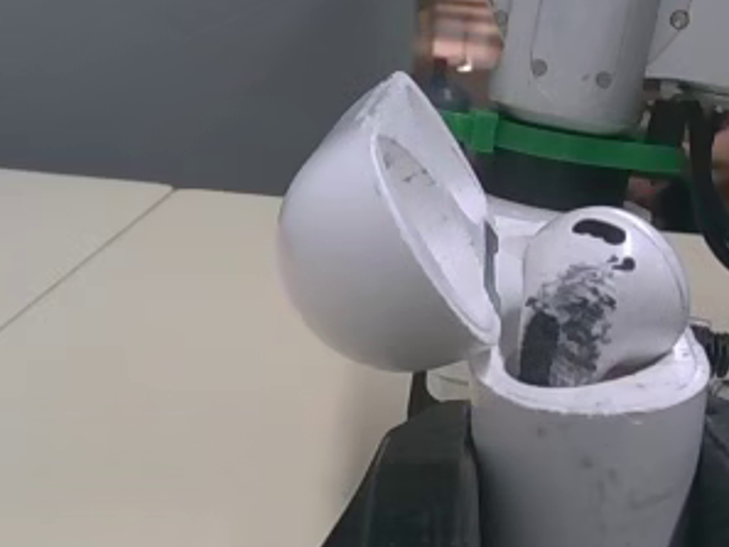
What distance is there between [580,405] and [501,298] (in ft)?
0.060

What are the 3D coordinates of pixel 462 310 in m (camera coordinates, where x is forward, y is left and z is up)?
(0.081, -0.008, -0.003)

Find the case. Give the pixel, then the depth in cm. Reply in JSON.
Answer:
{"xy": [587, 494], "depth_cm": 7.4}

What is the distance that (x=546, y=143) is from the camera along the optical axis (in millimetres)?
275

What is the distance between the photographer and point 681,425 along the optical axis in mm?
73

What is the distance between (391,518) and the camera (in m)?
0.071

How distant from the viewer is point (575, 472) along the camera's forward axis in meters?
0.073

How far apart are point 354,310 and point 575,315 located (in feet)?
0.064

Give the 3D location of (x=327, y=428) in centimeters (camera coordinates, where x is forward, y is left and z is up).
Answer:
(39.1, 1.5, -6.2)

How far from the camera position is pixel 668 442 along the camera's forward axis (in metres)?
0.073

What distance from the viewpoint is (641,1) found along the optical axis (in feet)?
0.841

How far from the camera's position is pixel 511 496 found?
7.7 centimetres

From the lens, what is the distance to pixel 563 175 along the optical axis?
278 millimetres
